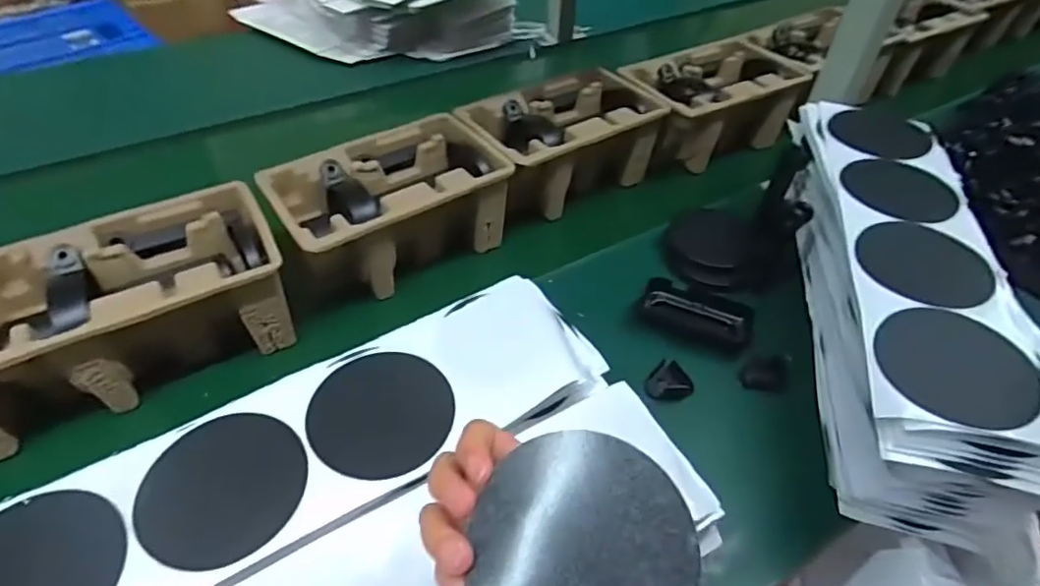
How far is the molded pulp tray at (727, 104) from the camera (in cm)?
78.2
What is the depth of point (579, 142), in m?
0.653
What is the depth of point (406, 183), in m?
0.551
